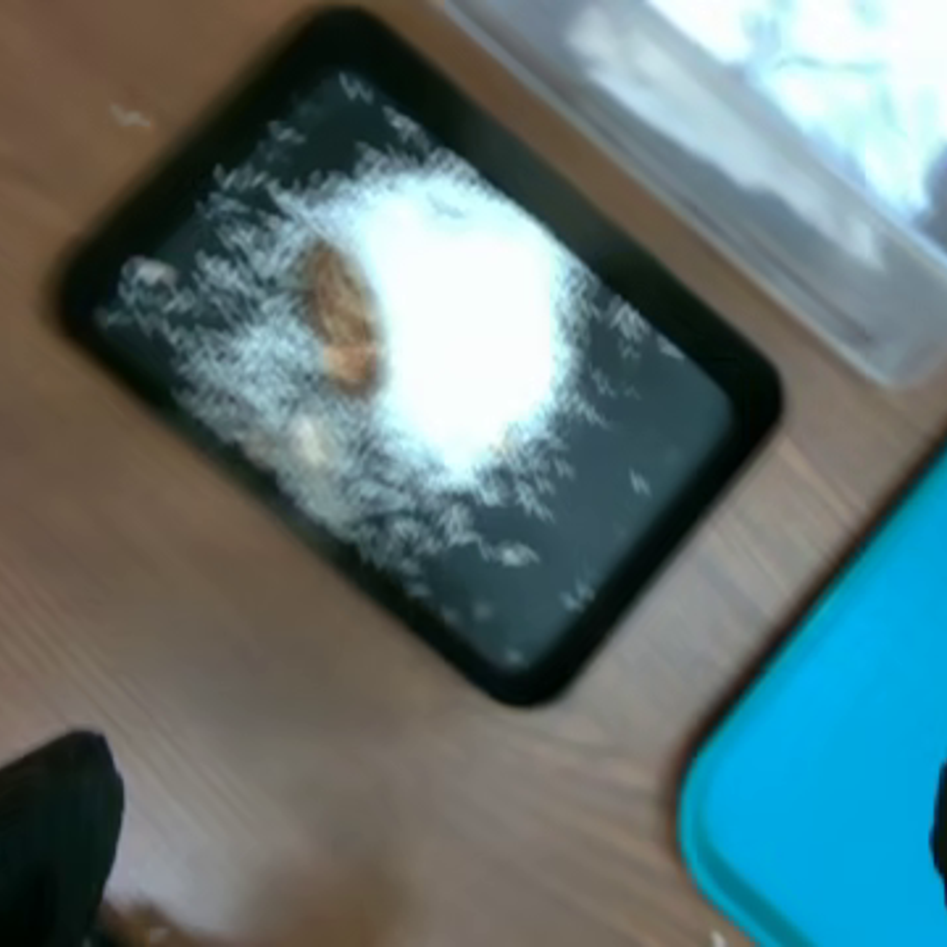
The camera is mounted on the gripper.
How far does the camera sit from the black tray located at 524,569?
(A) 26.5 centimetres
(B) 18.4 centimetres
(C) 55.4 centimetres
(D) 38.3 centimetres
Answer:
(D) 38.3 centimetres
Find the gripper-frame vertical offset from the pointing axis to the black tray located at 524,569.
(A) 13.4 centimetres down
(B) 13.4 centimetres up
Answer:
(A) 13.4 centimetres down
